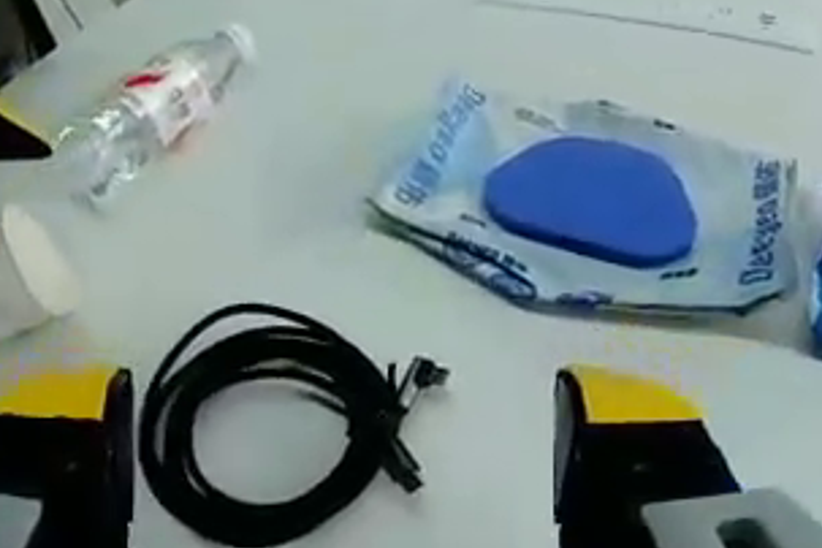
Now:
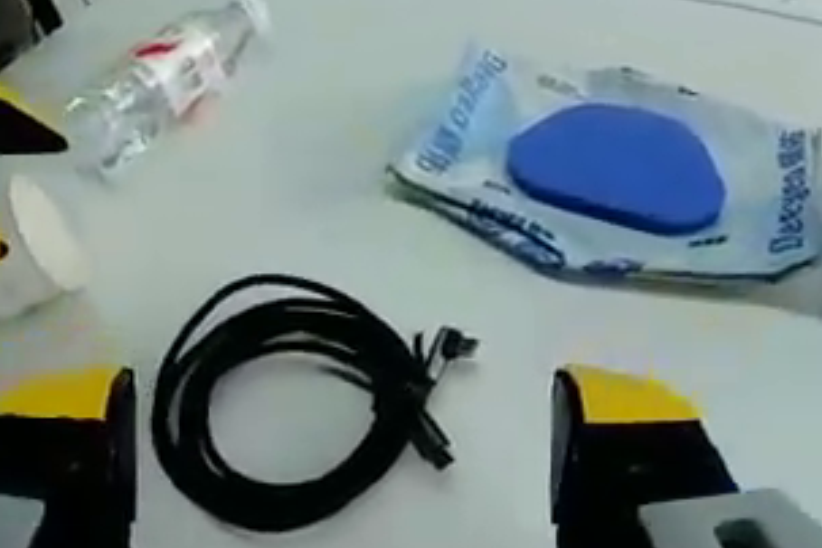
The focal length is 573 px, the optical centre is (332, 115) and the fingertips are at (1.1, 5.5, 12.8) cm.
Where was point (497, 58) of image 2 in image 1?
[476, 91]
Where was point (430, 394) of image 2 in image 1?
[402, 421]
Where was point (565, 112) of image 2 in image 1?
[542, 145]
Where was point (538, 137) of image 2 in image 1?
[514, 170]
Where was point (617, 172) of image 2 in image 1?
[590, 205]
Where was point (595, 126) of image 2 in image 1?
[571, 159]
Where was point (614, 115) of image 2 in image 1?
[590, 148]
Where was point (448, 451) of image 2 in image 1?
[418, 476]
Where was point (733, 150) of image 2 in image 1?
[708, 183]
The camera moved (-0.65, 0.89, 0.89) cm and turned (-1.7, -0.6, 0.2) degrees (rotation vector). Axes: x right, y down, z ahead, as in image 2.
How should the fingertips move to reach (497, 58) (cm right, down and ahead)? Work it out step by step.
Match in image 1: (476, 91)
Lens distortion: too large to triangulate
Depth ≈ 32.3 cm
Right of the camera ≈ 9.6 cm
Down from the camera ≈ -3.4 cm
From the fingertips = (right, down, depth) − fingertips = (9.6, -3.4, 32.3) − (1.1, 5.5, 12.8) = (8.5, -8.9, 19.5) cm
Is that point where the fingertips would close? no
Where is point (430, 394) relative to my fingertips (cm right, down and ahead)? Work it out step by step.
Match in image 1: (402, 421)
Lens distortion: large, but it mostly cancels out here
Corrected for the turn = (402, 421) rotated by (1.7, 0.6, -0.2) degrees = (408, 400)
Shift in x = 408 − 430 = -22 px
Pixels from centre = 408 − 332 = 76 px
Depth = (focal length × move right − pixels from centre × move ahead) ÷ shift = (573 × (-0.65) − 76 × 0.89) ÷ (-22) = (-372.45 − 67.64) ÷ (-22) = -440.09 ÷ (-22) = 20.0 cm
Right of the camera ≈ 3.8 cm
Down from the camera ≈ 10.8 cm
From the fingertips = (right, down, depth) − fingertips = (3.8, 10.8, 20.0) − (1.1, 5.5, 12.8) = (2.7, 5.3, 7.2) cm
Is that point where the fingertips would close? no
